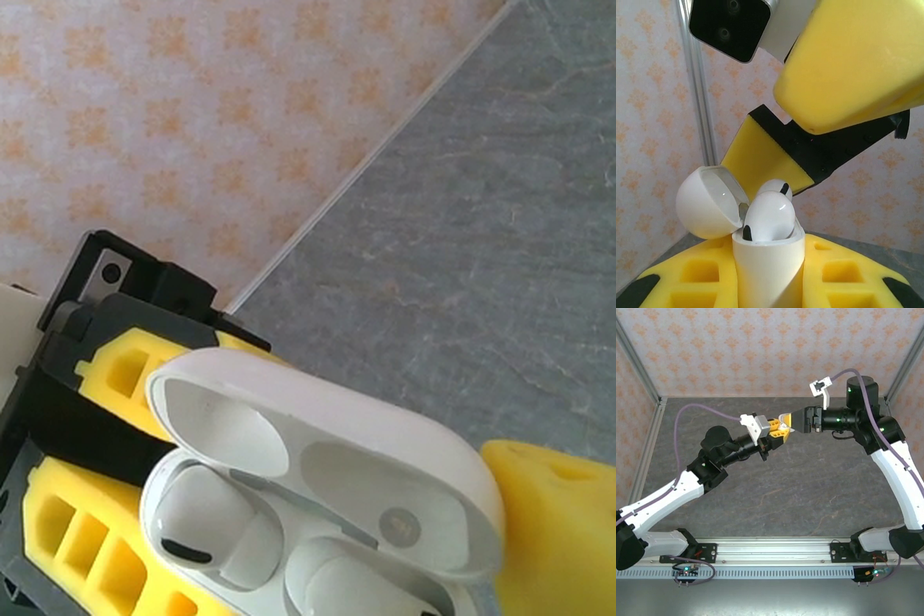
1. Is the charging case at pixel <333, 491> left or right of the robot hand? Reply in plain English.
Right, no doubt.
